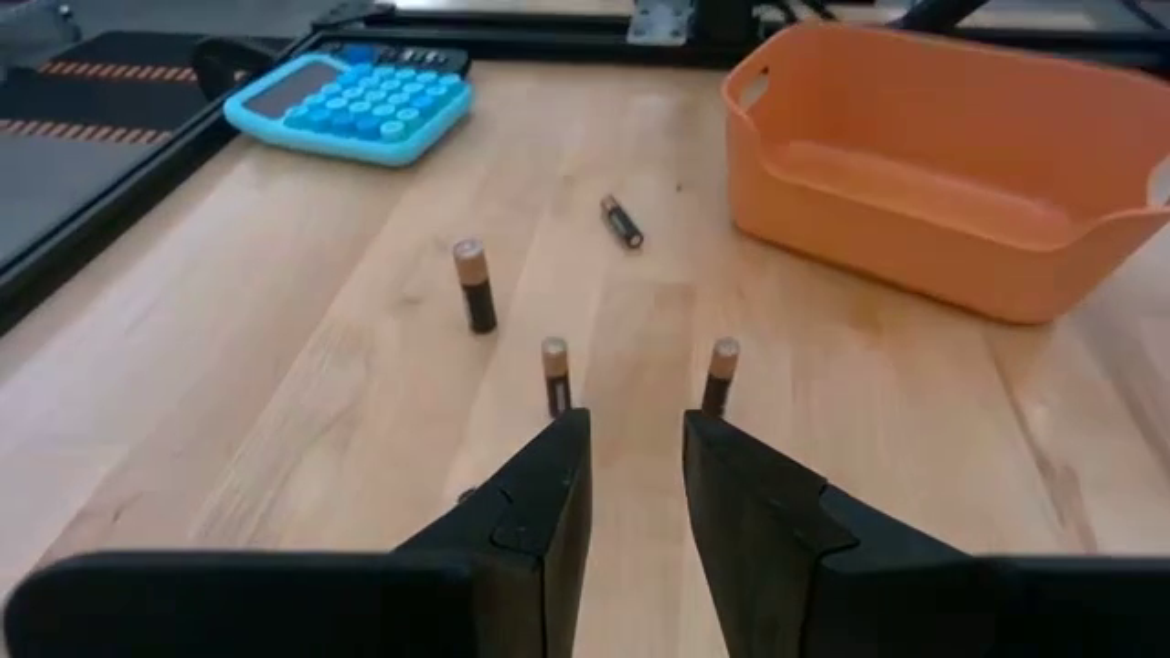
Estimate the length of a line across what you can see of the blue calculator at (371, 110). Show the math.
Physical size ~ 16.2 cm
Endpoints: (243, 88), (452, 124)
Size in the image = sqrt((452 - 243)**2 + (124 - 88)**2) = 212 px
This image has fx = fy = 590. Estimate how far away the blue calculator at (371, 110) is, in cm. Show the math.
Depth = focal length * physical size / size in the image = 590 * 16.2 / 212 = 45.1 cm
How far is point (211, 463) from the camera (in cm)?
24.6
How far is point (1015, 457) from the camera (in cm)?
23.9
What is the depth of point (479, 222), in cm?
36.0
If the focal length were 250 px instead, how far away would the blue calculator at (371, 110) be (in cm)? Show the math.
Depth = focal length * physical size / size in the image = 250 * 16.2 / 212 = 19.1 cm
